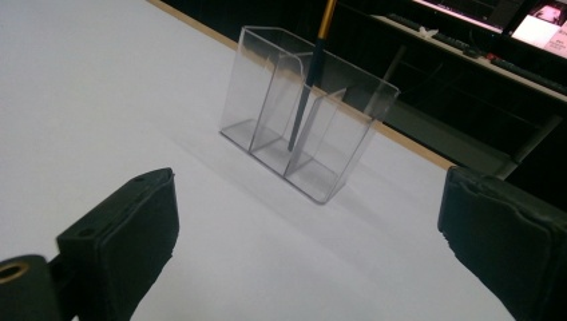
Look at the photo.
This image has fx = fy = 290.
[request] What distance is the organizer at [308, 113] from the camera at in mm? Format: JSON
[reply] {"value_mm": 223}
[request] At what distance from the camera does the spot at [534, 129] appear in mm? Format: JSON
[reply] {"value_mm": 1420}
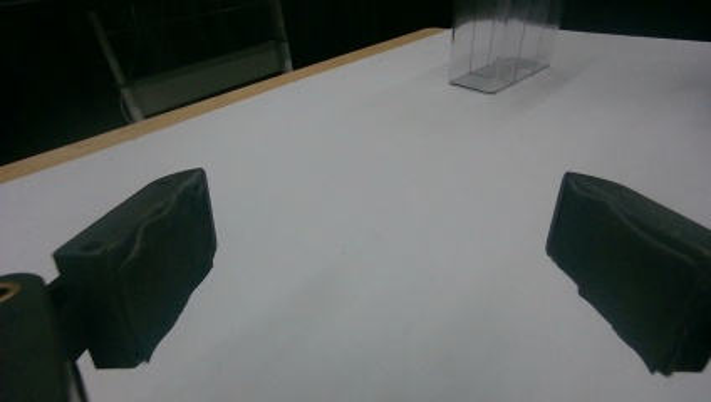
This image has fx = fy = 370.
[request] What distance is the organizer at [502, 41] from the camera at in mm? Format: JSON
[reply] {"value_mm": 361}
[request] At what distance from the camera does the spot at [274, 293] appear in mm? Format: JSON
[reply] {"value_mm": 194}
